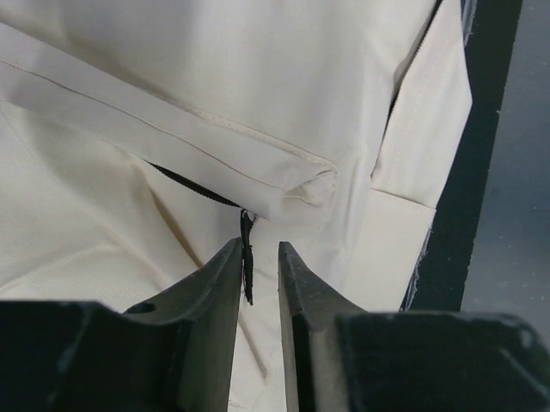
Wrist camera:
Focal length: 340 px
Tell me the distance between the point at (296, 165) and the point at (192, 178).
(A) 5.8 centimetres (B) 3.2 centimetres
-> A
So how far away from us is the point at (225, 370) in this picture?
(A) 23.9 centimetres (B) 12.0 centimetres
-> B
I'd like to know the distance between the point at (419, 68) and the point at (447, 283).
(A) 19.3 centimetres (B) 5.6 centimetres (C) 10.4 centimetres (D) 3.0 centimetres
-> A
